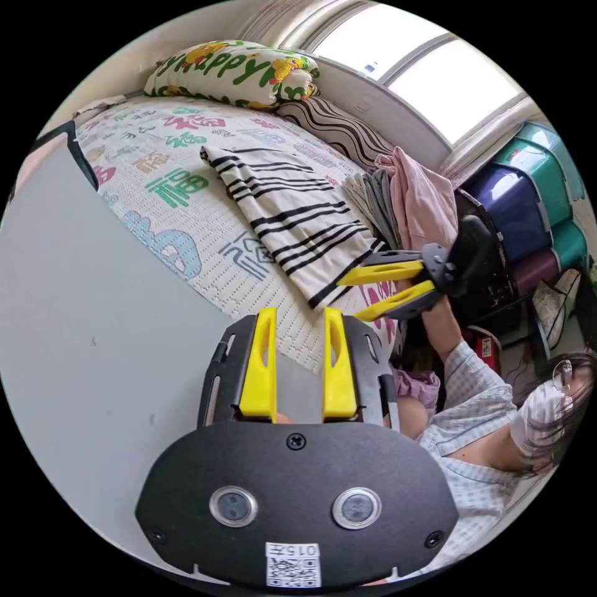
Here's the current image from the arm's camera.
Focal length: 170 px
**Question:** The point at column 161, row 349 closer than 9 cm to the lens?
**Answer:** no

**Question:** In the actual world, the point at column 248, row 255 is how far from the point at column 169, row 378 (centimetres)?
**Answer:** 16.4 cm

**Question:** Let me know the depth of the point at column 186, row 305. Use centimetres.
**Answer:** 14.7 cm

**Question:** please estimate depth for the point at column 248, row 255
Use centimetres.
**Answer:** 21.1 cm

